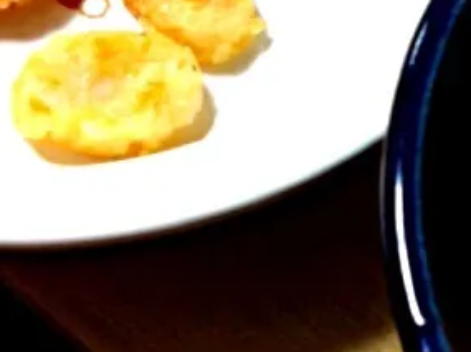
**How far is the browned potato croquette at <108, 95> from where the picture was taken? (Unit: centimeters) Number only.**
41.6

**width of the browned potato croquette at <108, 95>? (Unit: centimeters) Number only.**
2.5

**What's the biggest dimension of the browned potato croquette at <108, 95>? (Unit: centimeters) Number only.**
3.7

